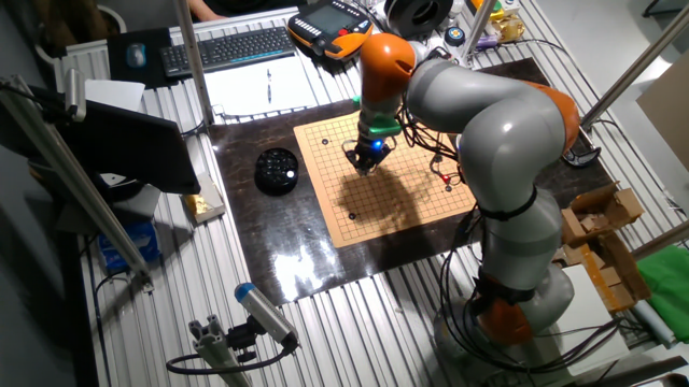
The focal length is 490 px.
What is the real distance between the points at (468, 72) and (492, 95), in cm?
7.0
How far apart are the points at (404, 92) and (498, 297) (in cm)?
49.6
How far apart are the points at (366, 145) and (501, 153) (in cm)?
54.7
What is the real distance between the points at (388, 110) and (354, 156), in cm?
20.1
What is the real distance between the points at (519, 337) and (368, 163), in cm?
62.2
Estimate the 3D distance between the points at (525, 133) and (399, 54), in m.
0.387
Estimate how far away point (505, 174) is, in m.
0.779
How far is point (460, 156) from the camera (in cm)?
82.5
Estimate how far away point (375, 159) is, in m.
1.344
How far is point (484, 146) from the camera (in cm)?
77.3
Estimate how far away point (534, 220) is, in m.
0.845
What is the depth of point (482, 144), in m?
0.775
